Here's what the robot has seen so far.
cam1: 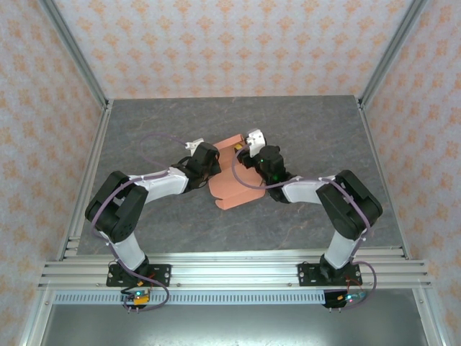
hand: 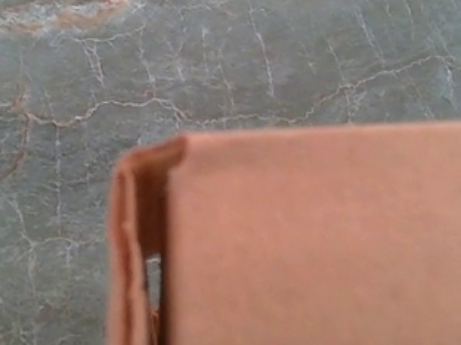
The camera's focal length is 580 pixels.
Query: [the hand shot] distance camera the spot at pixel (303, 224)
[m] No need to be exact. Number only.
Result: 0.06
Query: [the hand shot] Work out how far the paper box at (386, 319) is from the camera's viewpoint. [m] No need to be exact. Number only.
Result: 0.06
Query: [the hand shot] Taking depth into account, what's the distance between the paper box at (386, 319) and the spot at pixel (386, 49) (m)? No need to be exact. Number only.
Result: 0.18
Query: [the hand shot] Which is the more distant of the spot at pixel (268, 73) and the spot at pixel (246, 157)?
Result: spot at pixel (268, 73)
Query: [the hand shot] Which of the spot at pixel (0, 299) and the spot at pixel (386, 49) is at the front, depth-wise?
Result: spot at pixel (0, 299)
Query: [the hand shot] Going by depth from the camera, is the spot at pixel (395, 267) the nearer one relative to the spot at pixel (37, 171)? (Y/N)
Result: Y
